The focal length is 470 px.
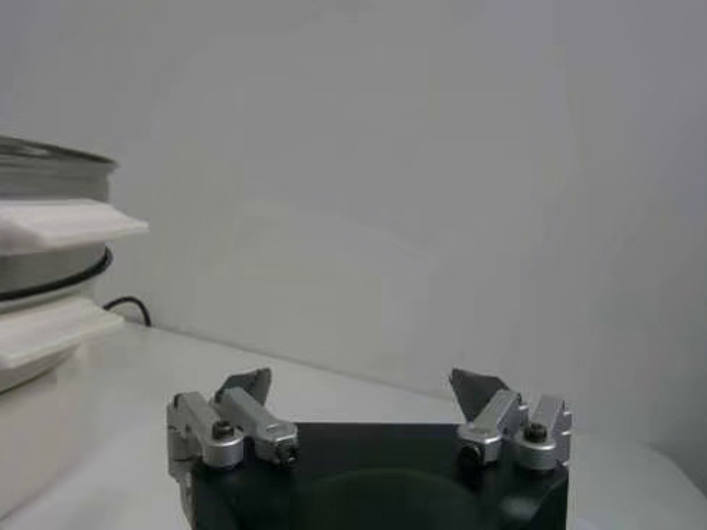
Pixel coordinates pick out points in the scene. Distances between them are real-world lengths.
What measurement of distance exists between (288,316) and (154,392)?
0.179 metres

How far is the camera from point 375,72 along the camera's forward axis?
516mm

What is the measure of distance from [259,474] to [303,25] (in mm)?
515

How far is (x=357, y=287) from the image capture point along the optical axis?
21.97 inches

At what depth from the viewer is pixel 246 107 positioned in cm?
55.7

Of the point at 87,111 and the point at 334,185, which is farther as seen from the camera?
the point at 87,111

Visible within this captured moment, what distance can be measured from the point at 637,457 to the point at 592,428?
49mm

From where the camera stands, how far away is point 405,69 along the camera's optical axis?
508 mm

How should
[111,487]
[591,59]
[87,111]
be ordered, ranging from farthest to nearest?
1. [87,111]
2. [591,59]
3. [111,487]

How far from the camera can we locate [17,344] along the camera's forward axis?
0.221 metres

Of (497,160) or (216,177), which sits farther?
(216,177)

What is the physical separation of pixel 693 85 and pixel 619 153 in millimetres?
85

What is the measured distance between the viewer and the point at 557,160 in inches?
19.32

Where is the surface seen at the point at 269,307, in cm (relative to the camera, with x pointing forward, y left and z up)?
(58.4, 10.4, -5.3)

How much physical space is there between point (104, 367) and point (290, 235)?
0.249m

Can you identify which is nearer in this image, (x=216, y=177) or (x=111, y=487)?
(x=111, y=487)

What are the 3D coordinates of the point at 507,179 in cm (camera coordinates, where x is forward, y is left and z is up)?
(50.4, -16.3, 9.1)

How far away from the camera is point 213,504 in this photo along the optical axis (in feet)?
0.411

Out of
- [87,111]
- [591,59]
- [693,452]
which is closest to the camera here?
[591,59]

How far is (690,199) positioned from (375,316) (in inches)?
13.58

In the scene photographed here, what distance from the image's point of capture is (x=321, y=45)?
528mm

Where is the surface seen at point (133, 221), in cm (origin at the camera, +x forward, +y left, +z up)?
(28.1, 13.3, 2.7)

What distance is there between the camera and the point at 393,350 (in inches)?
22.21
